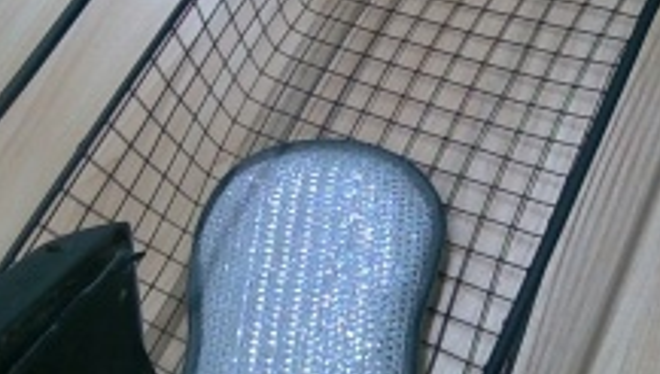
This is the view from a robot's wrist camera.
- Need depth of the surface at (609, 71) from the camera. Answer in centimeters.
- approx. 25.8cm
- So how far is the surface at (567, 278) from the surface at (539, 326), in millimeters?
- approx. 20mm
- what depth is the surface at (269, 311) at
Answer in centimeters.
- approx. 23.4cm
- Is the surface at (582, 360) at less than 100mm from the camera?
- no
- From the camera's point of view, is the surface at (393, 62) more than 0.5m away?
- no
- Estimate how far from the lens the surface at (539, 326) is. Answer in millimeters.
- approx. 225mm
